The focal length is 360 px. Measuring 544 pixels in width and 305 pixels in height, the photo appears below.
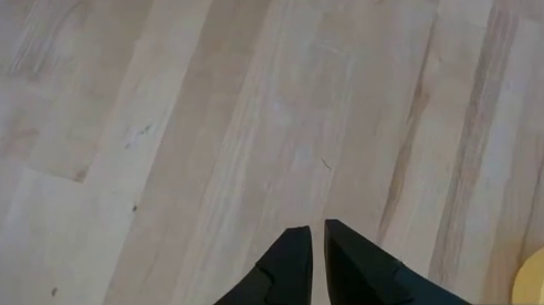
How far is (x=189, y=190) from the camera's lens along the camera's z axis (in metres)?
0.286

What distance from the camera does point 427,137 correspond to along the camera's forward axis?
0.298 meters

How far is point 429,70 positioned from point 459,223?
13.3 centimetres

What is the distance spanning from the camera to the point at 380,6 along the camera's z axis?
319 millimetres

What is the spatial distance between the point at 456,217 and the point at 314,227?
0.386 ft

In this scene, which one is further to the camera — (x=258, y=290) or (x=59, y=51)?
(x=59, y=51)

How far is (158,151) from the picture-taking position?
29.0 cm

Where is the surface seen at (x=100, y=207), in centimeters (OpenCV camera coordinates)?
(-13.5, 4.3, 28.1)

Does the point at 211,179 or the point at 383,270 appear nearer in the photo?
the point at 383,270

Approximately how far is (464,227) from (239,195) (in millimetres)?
186

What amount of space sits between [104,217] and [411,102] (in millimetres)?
268

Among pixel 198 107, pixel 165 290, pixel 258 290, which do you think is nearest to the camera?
pixel 258 290

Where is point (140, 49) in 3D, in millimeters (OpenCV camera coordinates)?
(-109, -86, 305)

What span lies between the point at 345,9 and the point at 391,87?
8.0 centimetres

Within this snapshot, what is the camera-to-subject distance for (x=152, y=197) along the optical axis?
11.18 inches

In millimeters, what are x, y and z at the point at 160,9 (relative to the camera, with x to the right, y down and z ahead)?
(-94, -121, 312)

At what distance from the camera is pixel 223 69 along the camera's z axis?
30.4cm

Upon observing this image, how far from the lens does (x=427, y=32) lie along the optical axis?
1.034ft

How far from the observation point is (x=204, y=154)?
29.1 centimetres

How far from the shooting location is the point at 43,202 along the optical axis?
28.1 centimetres

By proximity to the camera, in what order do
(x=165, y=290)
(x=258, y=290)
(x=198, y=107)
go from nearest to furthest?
1. (x=258, y=290)
2. (x=165, y=290)
3. (x=198, y=107)

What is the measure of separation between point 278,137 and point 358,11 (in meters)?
0.134

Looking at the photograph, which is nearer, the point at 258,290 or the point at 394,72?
the point at 258,290
